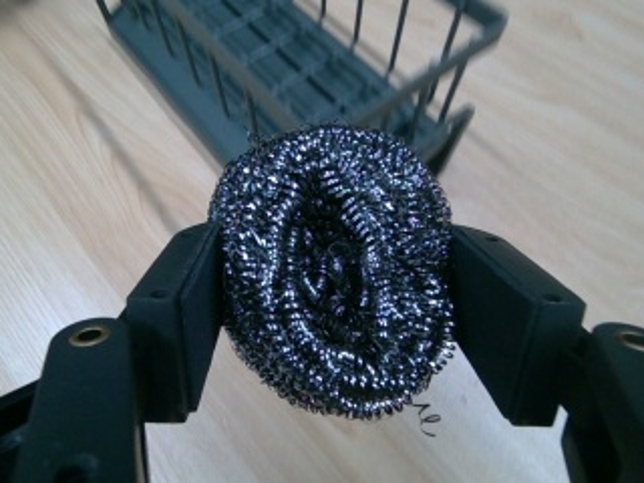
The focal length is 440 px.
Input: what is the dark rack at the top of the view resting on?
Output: The rack is on a light wood-grain surface.
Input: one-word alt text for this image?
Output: Scourer
Input: How far back is the spot at pixel (278,461) relative to the spot at pixel (339,248), as seen by the camera? Tell me briefly.
Output: 9.4 centimetres, approximately.
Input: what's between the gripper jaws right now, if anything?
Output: a shiny metal scouring pad
